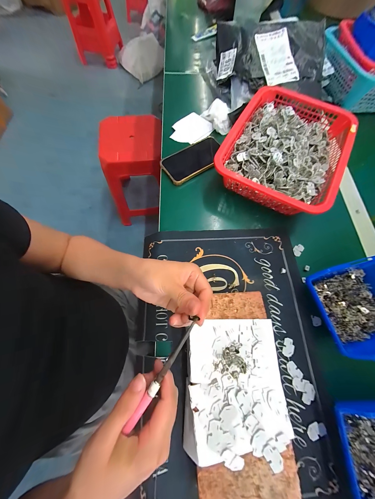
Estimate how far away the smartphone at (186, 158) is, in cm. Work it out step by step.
Edges: (164, 172), (219, 145)
True size across the view ≈ 13.9 cm
Size in pixels = sqrt((219 - 164)^2 + (172 - 145)^2) = 61 px
Focal length ≈ 170 px
Distance = focal length * true size / size in pixels = 170 * 13.9 / 61 = 38.7 cm
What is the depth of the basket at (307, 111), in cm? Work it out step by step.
Edges: (218, 148), (338, 191)
True size across the view ≈ 26.8 cm
Size in pixels = sqrt((338 - 218)^2 + (191 - 148)^2) = 127 px
Distance = focal length * true size / size in pixels = 170 * 26.8 / 127 = 35.9 cm
